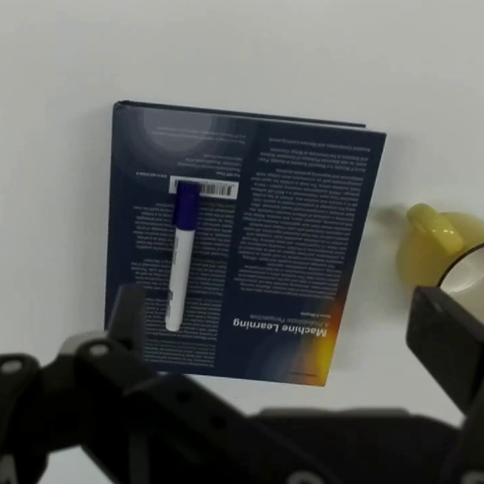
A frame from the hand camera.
I want to know how far the book at 245,249 is from the camera. 41.4cm.
In this image, is the book at 245,249 narrower than 30cm? Answer yes or no. Yes.
